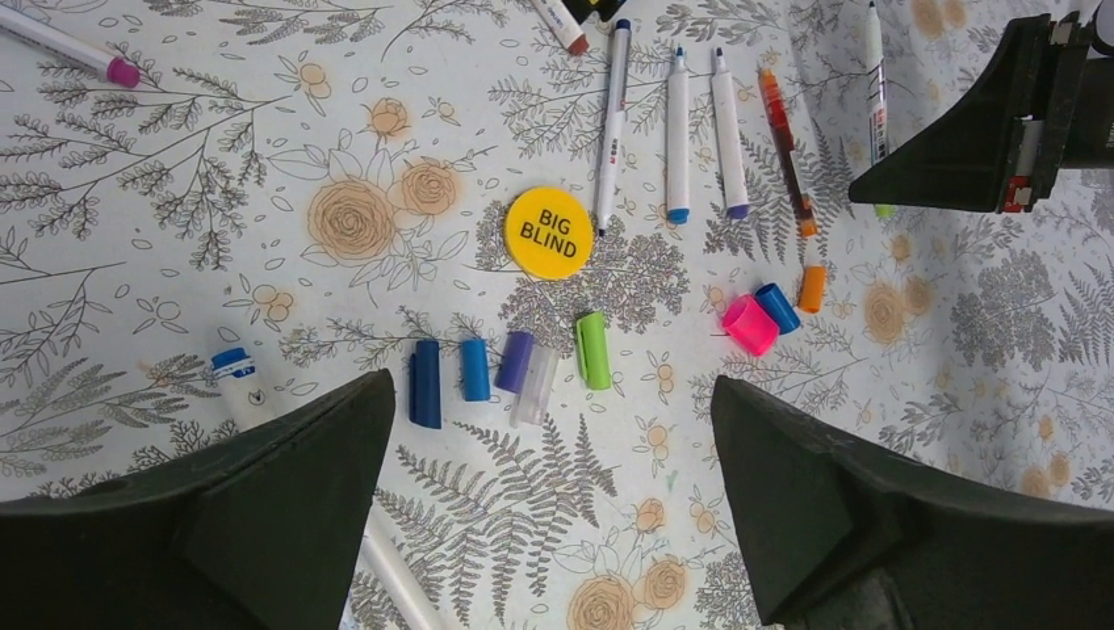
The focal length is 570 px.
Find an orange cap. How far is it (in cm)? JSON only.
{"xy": [809, 305], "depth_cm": 36.9}
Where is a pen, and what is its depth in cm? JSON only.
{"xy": [767, 82], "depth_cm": 37.9}
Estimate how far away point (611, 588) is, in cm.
30.1
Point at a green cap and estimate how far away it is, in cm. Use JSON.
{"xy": [590, 324], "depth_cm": 30.1}
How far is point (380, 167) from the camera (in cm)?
27.3
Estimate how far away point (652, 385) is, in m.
0.32
